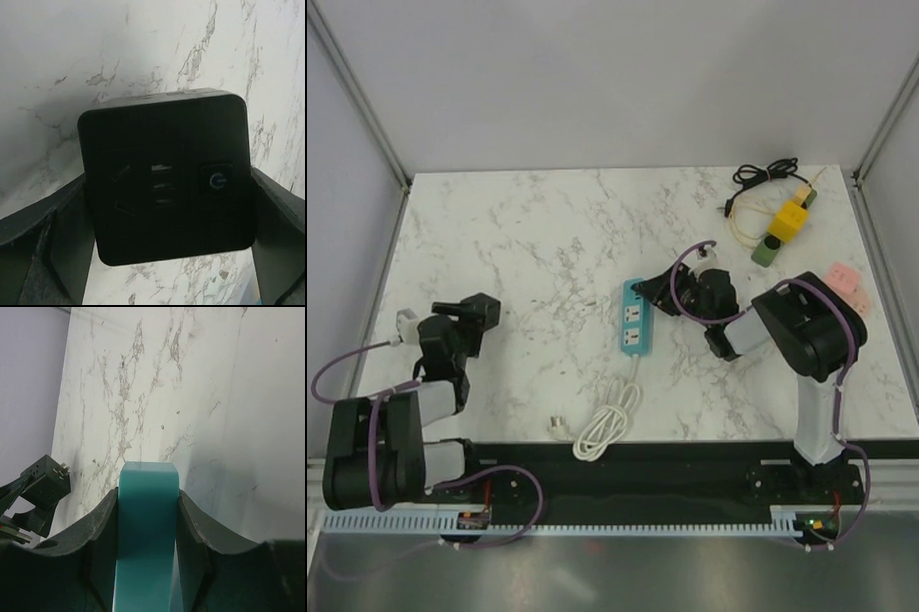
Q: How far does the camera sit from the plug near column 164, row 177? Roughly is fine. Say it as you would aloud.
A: Thirteen centimetres.
